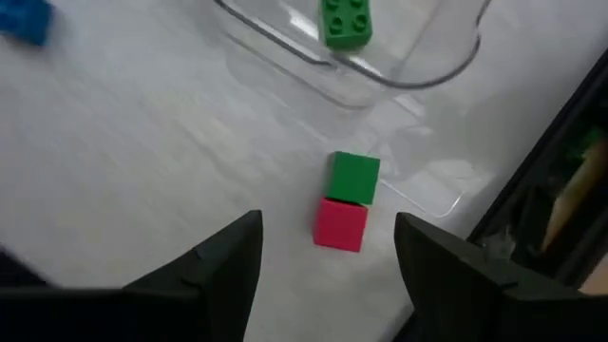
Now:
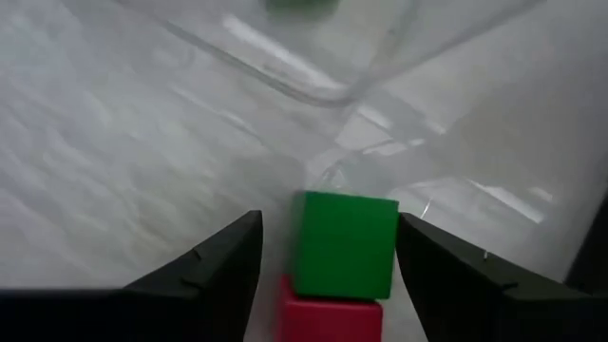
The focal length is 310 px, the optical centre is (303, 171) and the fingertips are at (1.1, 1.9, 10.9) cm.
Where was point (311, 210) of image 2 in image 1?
[338, 161]
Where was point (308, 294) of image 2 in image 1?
[332, 197]
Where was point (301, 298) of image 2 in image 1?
[329, 199]
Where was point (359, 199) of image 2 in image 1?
[362, 157]
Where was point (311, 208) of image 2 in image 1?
[338, 160]
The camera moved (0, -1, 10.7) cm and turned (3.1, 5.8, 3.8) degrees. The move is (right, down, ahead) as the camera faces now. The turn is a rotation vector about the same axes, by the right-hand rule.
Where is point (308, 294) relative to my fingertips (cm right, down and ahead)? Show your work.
Match in image 1: (332, 197)
Lens distortion: small
Without the rotation = (332, 197) rotated by (-3.1, -5.8, -3.8) degrees = (303, 213)
Disparity in y = 213 - 294 = -81 px
Pixels from centre = 213 - 171 = 42 px
Depth = (focal length × move down - pixels from centre × move ahead) / disparity = (310 × (-1) - 42 × 10.7) / (-81) = (-310 - 449.4) / (-81) = -759.4 / (-81) = 9.4 cm
Right of the camera = (x - centre x) × depth / focal length = (308 - 303) × 9.4 / 310 = 0.2 cm
Down from the camera = (y - centre y) × depth / focal length = (294 - 171) × 9.4 / 310 = 3.7 cm
Offset = (right, down, depth) - fingertips = (0.2, 3.7, 9.4) - (1.1, 1.9, 10.9) = (-0.9, 1.8, -1.5) cm
Would closing now pinch that exact spot? maybe
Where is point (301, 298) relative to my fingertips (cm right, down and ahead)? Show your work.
Match in image 1: (329, 199)
Lens distortion: small
Without the rotation = (329, 199) rotated by (-3.1, -5.8, -3.8) degrees = (300, 215)
Disparity in y = 215 - 298 = -83 px
Pixels from centre = 215 - 171 = 44 px
Depth = (focal length × move down - pixels from centre × move ahead) / disparity = (310 × (-1) - 44 × 10.7) / (-83) = (-310 - 470.8) / (-83) = -780.8 / (-83) = 9.4 cm
Right of the camera = (x - centre x) × depth / focal length = (301 - 303) × 9.4 / 310 = -0.1 cm
Down from the camera = (y - centre y) × depth / focal length = (298 - 171) × 9.4 / 310 = 3.9 cm
Offset = (right, down, depth) - fingertips = (-0.1, 3.9, 9.4) - (1.1, 1.9, 10.9) = (-1.2, 2.0, -1.5) cm
Would closing now pinch that exact spot? maybe
